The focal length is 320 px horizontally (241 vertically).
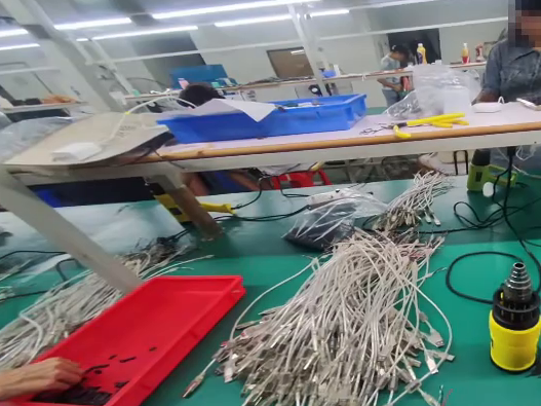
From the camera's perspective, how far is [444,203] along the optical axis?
1.021 m

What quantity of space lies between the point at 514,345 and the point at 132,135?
88.5cm

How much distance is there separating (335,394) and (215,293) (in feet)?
1.387

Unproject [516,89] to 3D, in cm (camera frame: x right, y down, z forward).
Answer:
(82.4, -57.2, 98.1)

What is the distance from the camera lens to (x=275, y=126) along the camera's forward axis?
70.8cm

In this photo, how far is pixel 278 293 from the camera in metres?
0.862

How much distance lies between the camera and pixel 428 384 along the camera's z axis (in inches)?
17.71

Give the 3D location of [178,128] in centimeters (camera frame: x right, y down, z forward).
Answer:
(-14.7, -18.0, 78.5)

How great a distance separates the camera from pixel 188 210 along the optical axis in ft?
4.166

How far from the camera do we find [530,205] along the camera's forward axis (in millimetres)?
812

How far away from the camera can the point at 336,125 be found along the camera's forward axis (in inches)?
26.10

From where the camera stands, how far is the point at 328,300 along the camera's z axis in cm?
63.4

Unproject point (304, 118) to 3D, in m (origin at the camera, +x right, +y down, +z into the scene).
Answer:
(0.065, -0.208, 0.666)

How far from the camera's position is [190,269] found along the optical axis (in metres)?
1.162
